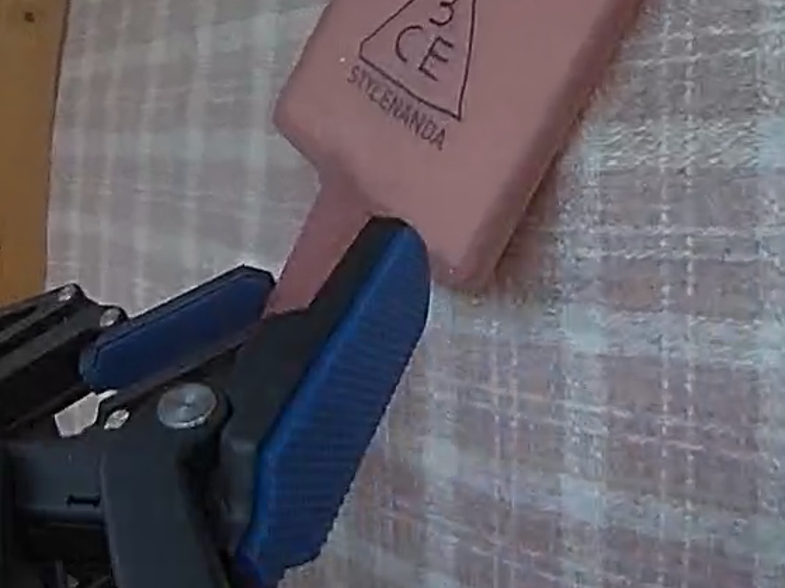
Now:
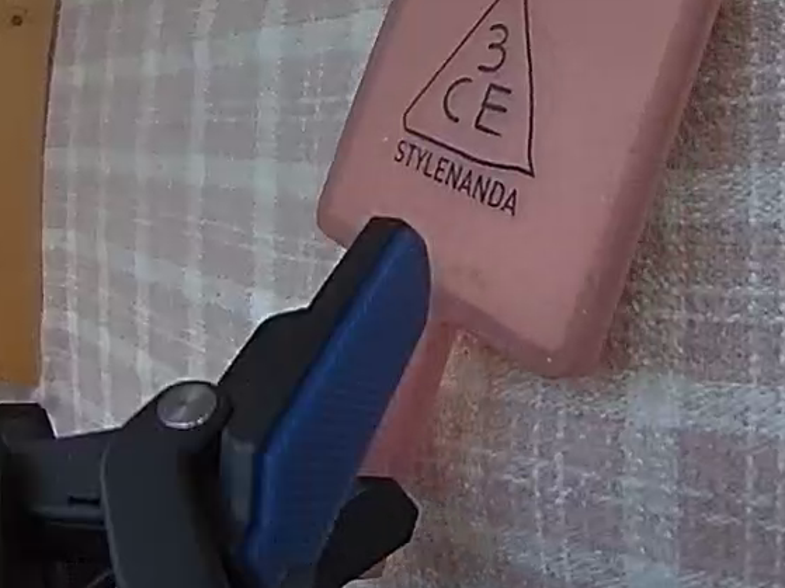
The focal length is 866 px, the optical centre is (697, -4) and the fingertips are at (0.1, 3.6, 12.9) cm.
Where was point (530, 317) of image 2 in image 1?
[448, 236]
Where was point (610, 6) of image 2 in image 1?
out of view
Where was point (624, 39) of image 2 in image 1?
[553, 6]
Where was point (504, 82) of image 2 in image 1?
[449, 36]
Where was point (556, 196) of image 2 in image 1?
[484, 137]
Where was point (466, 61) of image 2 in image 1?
[419, 11]
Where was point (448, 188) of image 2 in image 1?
[390, 116]
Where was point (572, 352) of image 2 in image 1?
[472, 263]
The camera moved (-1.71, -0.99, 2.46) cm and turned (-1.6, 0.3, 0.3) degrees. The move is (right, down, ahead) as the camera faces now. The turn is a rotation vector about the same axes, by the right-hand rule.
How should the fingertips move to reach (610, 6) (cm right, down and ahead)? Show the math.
In image 1: out of view, so can't triangulate
Estimated depth ≈ 15.6 cm
Right of the camera = (x - centre x) * depth / focal length = (610 - 697) * 15.6 / 866 = -1.6 cm
Down from the camera = (y - centre y) * depth / focal length = (6 - (-4)) * 15.6 / 866 = 0.2 cm
From the fingertips = (right, down, depth) - fingertips = (-1.6, 0.2, 15.6) - (0.1, 3.6, 12.9) = (-1.7, -3.4, 2.7) cm
Between the fingers? no
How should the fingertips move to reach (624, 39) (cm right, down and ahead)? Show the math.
In image 1: (553, 6)
Lens distortion: small
Corrected for the turn = (553, 6) rotated by (1.6, -0.3, -0.3) degrees = (548, -17)
Shift in x = 548 - 624 = -76 px
Pixels from centre = 548 - 697 = -149 px
Depth = (focal length * move right - pixels from centre * move ahead) / shift = (866 * (-1.71) - (-149) * 2.46) / (-76) = (-1480.86 - (-366.54)) / (-76) = -1114.32 / (-76) = 14.7 cm
Right of the camera = (x - centre x) * depth / focal length = (624 - 697) * 14.7 / 866 = -1.2 cm
Down from the camera = (y - centre y) * depth / focal length = (39 - (-4)) * 14.7 / 866 = 0.7 cm
From the fingertips = (right, down, depth) - fingertips = (-1.2, 0.7, 14.7) - (0.1, 3.6, 12.9) = (-1.3, -2.9, 1.8) cm
Between the fingers? no
